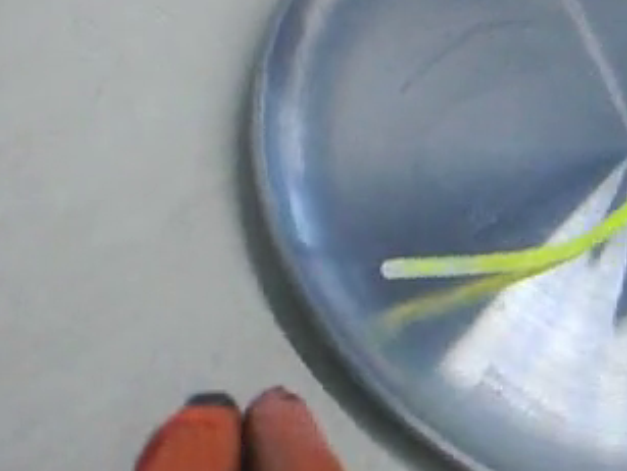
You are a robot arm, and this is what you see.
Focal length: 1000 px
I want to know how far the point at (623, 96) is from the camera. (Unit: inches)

14.0

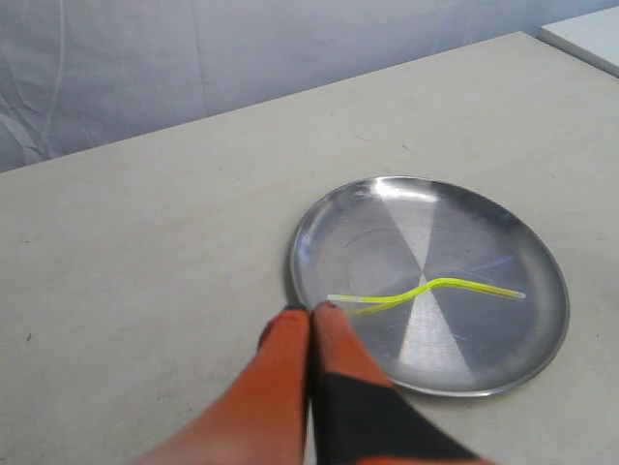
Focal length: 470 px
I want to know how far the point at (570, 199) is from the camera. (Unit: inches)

22.2

